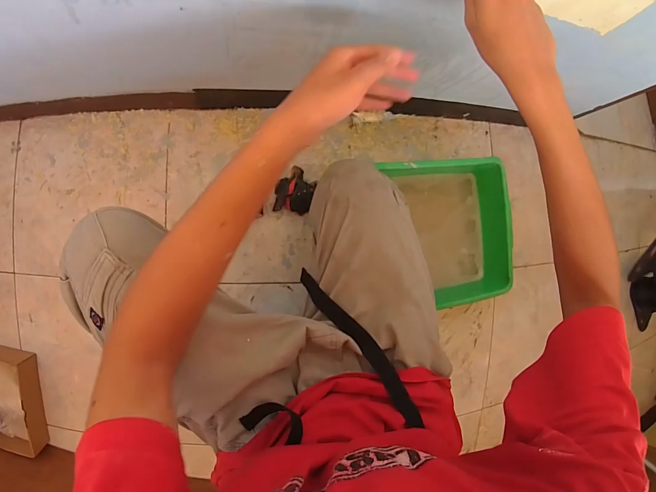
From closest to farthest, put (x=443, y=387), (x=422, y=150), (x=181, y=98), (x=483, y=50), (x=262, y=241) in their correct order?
(x=483, y=50), (x=443, y=387), (x=181, y=98), (x=262, y=241), (x=422, y=150)

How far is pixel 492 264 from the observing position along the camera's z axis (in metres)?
0.830

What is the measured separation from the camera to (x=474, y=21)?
27.7 centimetres

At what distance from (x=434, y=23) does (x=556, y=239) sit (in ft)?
1.043

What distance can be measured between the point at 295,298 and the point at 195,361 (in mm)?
431

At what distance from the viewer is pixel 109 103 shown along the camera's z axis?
0.657m

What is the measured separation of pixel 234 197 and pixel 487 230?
715 millimetres

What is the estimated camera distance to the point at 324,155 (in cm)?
81.7

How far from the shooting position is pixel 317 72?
31.8 centimetres

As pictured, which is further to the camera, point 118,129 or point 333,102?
point 118,129

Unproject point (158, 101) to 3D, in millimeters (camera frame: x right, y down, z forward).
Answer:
(-346, -294, 679)

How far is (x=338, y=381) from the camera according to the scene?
0.455 meters

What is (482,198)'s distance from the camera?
860mm

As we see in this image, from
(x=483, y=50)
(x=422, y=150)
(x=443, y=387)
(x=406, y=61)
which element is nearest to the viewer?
(x=483, y=50)

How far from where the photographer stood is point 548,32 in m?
0.266

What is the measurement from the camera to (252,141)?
305 millimetres

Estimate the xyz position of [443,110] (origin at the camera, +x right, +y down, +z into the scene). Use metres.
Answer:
(0.292, -0.323, 0.855)

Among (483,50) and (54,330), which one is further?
(54,330)

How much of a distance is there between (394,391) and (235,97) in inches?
24.18

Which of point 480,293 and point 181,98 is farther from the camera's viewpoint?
point 480,293

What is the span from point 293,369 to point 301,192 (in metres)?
0.383

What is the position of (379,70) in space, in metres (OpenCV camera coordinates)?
(0.051, -0.161, 0.321)

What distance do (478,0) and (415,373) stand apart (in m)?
0.432
